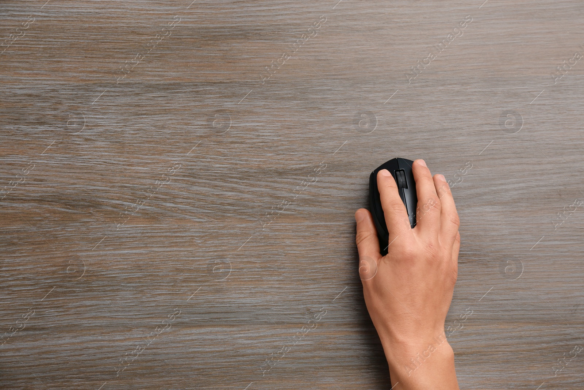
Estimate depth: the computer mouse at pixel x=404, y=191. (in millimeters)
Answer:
Around 357 millimeters.
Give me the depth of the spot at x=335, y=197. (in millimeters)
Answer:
Around 376 millimeters.
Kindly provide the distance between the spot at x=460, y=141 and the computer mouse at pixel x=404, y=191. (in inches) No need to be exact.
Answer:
Around 3 inches.
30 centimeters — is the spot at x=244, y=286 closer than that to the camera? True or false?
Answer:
False.
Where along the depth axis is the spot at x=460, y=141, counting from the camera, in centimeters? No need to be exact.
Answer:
Around 38 centimeters.
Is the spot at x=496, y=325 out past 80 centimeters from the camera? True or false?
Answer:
False.
